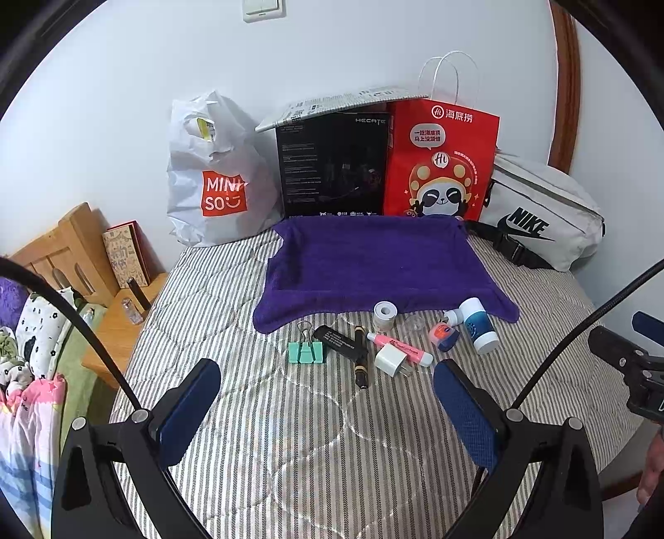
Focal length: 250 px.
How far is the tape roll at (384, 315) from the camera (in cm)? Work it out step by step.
Physical size ≈ 4.0 cm
Edge pixels: (384, 301), (384, 331)
Size in pixels = 331 - 301 = 30 px
Depth = focal length × physical size / size in pixels = 250 × 4.0 / 30 = 33.3 cm
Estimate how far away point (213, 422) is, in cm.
24.2
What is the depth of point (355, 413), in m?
0.252
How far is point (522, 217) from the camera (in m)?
0.418
